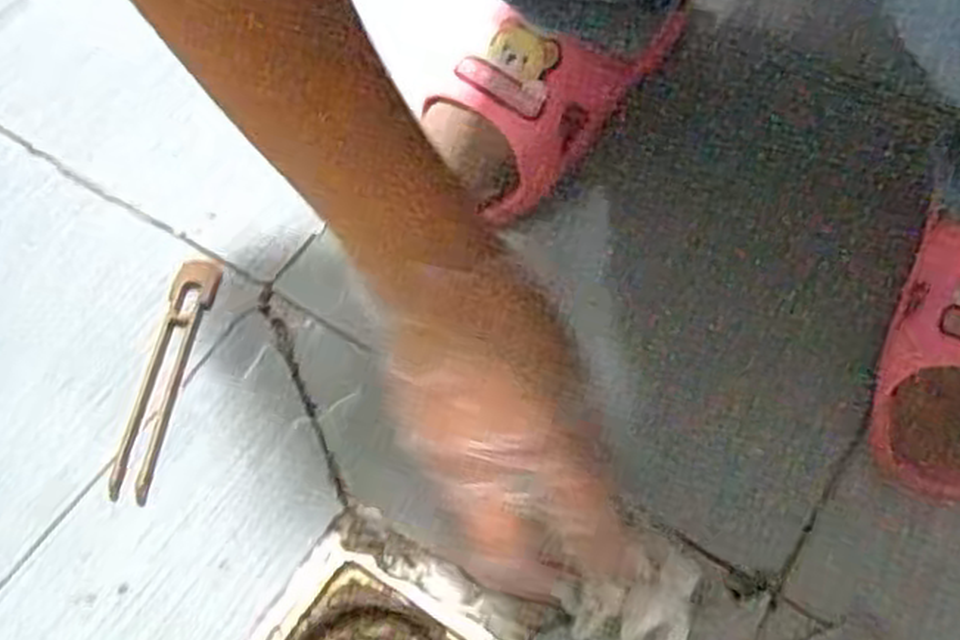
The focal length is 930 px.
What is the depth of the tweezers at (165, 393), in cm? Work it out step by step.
Edge pixels: (200, 257), (117, 501)
True size parallel to the image plane ≈ 13.5 cm
Size in pixels = √((200 − 117)² + (501 − 257)²) = 258 px
Distance from the camera = focal length × true size / size in pixels = 930 × 13.5 / 258 = 48.7 cm
